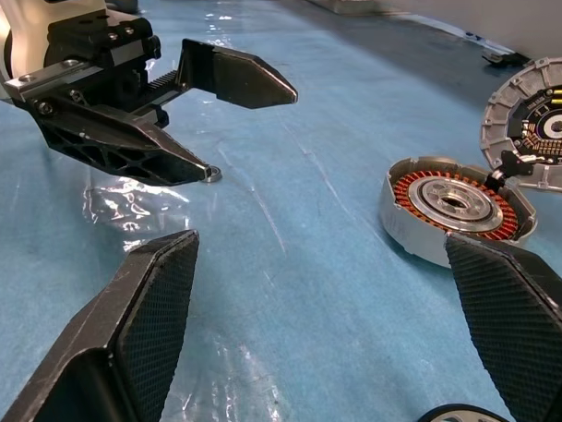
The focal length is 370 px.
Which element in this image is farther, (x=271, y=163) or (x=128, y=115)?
(x=271, y=163)

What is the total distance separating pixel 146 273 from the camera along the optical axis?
0.074m

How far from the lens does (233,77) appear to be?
0.197 m

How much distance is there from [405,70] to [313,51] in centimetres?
14.8

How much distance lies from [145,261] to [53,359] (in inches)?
1.00

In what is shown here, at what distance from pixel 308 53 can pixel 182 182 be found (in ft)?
1.646

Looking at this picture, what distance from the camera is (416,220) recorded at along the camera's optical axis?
0.688 ft

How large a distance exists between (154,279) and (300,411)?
4.30 inches

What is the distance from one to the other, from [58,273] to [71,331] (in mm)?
159

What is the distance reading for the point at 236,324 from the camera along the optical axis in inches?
7.12

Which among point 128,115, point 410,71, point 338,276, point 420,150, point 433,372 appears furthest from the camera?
point 410,71

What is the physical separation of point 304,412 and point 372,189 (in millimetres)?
180

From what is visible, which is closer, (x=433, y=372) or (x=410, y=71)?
(x=433, y=372)

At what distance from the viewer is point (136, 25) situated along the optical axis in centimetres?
16.8

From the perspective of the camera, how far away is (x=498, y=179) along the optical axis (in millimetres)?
238

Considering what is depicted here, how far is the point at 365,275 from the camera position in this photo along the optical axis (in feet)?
0.696

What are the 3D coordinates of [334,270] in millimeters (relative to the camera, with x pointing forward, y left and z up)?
(215, -32, -35)

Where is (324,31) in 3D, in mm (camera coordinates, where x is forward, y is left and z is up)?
(698, -84, 348)

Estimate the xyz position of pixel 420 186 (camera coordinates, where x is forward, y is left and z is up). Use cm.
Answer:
(24.4, -9.4, 1.7)

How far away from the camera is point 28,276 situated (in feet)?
0.633

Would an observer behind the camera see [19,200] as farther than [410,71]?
No

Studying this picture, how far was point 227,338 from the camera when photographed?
17.5 centimetres

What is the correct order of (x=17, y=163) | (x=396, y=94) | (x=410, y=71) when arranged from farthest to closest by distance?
1. (x=410, y=71)
2. (x=396, y=94)
3. (x=17, y=163)
